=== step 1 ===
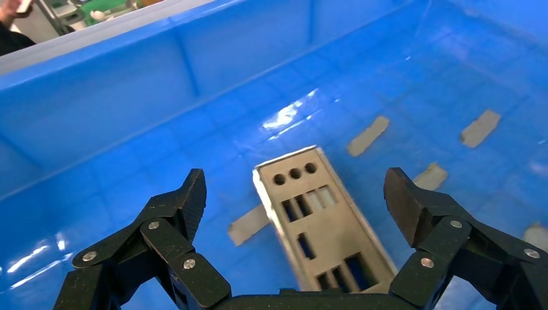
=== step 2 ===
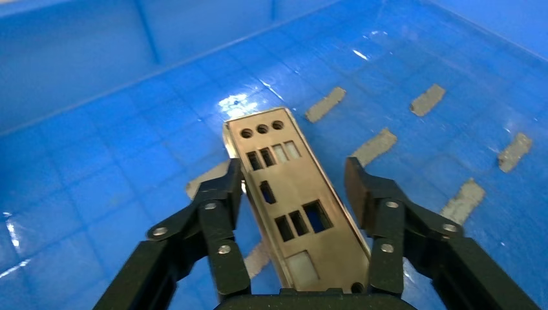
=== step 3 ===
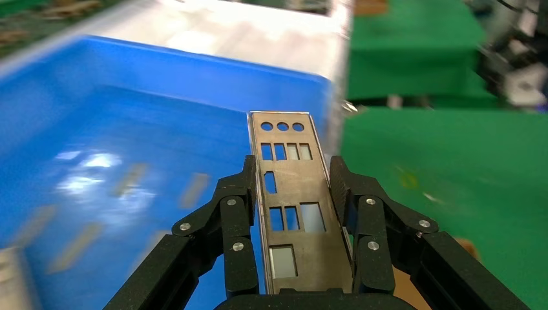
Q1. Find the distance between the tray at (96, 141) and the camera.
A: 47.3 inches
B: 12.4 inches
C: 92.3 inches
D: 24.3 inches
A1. B

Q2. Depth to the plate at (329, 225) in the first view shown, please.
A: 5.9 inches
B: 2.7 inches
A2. A

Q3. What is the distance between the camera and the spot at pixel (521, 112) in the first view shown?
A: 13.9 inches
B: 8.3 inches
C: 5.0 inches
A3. B

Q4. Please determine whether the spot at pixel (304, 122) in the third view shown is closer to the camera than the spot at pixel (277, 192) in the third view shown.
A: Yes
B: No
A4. B

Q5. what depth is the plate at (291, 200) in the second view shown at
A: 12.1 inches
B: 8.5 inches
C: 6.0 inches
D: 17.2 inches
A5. C

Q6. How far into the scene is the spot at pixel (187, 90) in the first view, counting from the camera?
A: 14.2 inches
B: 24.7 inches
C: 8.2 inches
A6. C

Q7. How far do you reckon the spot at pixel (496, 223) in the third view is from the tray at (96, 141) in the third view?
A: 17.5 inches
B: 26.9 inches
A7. B

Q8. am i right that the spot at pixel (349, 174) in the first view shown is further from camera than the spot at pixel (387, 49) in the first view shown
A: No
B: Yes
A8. A

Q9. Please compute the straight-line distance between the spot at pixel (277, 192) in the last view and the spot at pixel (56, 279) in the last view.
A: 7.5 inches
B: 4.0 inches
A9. A

